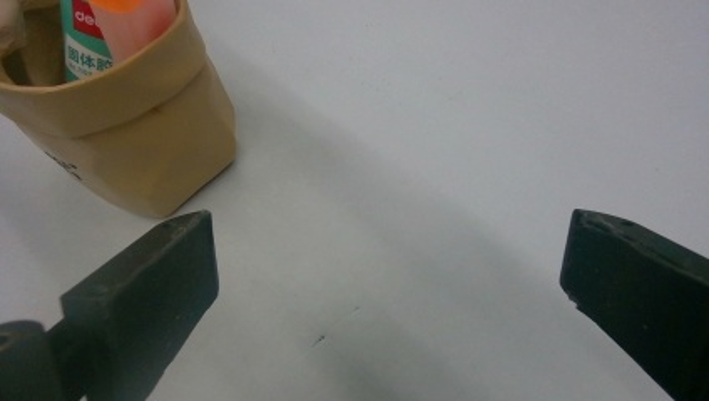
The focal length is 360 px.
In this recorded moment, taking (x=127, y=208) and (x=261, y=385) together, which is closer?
(x=261, y=385)

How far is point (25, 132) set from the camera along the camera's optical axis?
0.119m

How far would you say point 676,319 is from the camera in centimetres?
6.4

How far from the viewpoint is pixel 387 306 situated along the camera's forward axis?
0.146 meters

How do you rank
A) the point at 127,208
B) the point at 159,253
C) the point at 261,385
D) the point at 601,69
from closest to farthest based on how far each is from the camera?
1. the point at 159,253
2. the point at 261,385
3. the point at 127,208
4. the point at 601,69

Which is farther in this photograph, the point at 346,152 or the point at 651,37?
the point at 651,37

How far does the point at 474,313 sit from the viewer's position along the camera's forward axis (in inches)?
5.74

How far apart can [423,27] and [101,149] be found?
0.660 feet

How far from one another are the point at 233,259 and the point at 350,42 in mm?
153

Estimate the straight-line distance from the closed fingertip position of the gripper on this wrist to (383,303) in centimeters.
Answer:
4.9

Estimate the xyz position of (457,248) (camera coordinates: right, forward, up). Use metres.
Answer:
(0.046, 0.160, -0.021)

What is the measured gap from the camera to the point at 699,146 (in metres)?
0.194

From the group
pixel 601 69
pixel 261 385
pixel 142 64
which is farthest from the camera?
pixel 601 69

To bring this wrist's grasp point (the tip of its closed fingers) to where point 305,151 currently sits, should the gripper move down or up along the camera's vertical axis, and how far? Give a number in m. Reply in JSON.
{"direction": "up", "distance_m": 0.031}

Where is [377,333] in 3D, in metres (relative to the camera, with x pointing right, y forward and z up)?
(0.009, 0.141, -0.052)

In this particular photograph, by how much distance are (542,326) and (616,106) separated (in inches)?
5.67

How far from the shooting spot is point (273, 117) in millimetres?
195

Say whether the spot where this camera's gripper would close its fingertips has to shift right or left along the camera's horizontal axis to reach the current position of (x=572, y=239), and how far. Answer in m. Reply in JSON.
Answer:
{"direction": "right", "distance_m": 0.042}

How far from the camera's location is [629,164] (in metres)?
0.186

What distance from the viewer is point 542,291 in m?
0.151

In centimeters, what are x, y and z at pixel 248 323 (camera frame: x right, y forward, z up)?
(-4.1, 14.1, -4.8)

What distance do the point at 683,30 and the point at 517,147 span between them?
0.560 feet

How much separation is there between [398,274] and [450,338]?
0.032m

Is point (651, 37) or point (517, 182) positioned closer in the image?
point (517, 182)

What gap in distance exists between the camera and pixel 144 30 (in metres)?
0.108

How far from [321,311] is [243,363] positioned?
0.034 m

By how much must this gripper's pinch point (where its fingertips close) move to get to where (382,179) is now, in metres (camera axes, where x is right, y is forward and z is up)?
(0.005, 0.064, 0.016)
